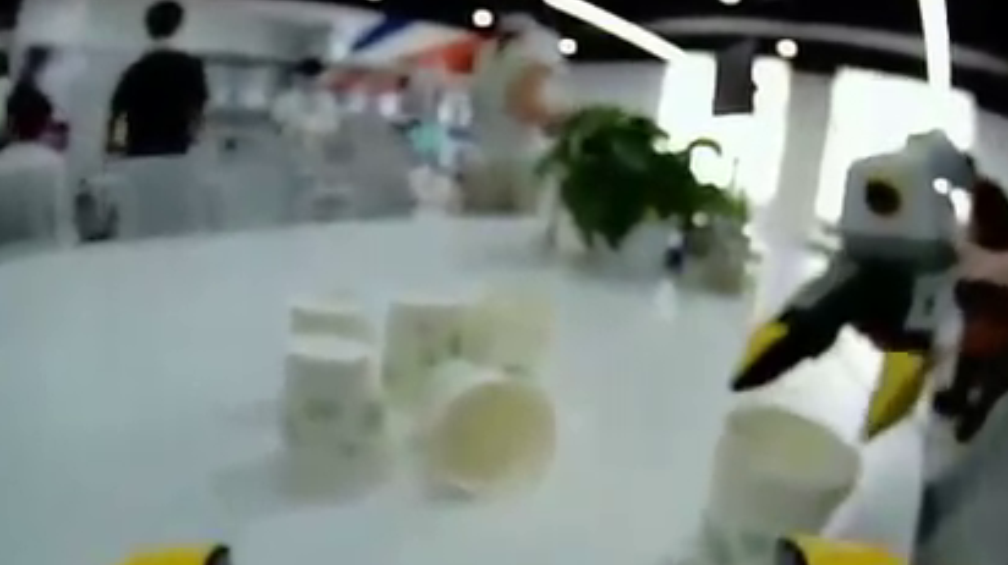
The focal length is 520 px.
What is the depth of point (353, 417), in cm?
27.8
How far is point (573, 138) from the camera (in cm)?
89.5
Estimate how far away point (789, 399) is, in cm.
48.1
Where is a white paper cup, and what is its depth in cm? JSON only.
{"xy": [490, 424], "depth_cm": 30.0}
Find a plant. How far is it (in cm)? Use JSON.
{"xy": [620, 177], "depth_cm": 85.0}
